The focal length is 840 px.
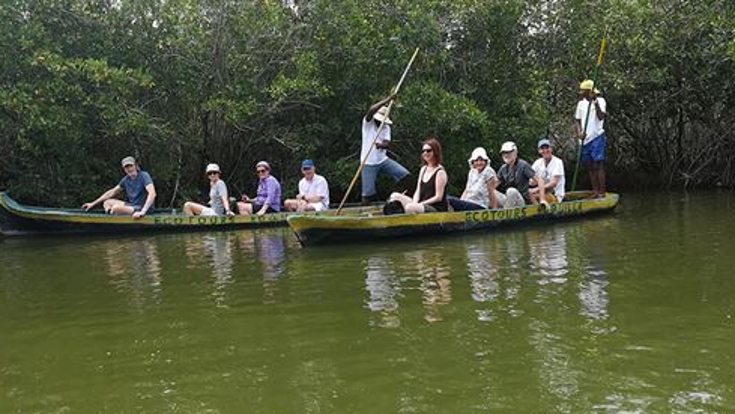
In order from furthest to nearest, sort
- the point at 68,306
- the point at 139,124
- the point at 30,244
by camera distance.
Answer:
1. the point at 139,124
2. the point at 30,244
3. the point at 68,306

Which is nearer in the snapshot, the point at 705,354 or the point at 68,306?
the point at 705,354

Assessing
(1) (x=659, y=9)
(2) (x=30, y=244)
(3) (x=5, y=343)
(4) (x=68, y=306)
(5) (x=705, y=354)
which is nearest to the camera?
(5) (x=705, y=354)

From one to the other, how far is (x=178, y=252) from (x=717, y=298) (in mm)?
5488

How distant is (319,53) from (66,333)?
9731mm

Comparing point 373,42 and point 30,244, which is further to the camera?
point 373,42

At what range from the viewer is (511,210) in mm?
9770

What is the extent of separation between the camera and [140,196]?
36.6 ft

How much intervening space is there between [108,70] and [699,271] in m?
8.42

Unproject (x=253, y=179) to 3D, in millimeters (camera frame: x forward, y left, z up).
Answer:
(15193, 2077, 492)

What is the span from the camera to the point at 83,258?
28.1 feet

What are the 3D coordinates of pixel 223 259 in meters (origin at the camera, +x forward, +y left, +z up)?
(8.01, 1.39, -0.50)

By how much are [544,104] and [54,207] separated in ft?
29.9

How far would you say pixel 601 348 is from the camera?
13.6 ft

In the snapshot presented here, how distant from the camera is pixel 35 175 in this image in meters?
12.7

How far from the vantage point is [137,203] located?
36.7ft

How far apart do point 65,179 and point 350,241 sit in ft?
20.5

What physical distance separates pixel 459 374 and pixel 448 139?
11133mm

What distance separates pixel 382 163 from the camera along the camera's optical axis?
11.1 metres

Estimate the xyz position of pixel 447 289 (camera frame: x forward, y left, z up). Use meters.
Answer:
(5.85, -0.55, -0.58)

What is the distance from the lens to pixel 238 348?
175 inches

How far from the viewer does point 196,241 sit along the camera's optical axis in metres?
9.81

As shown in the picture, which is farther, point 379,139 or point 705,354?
point 379,139
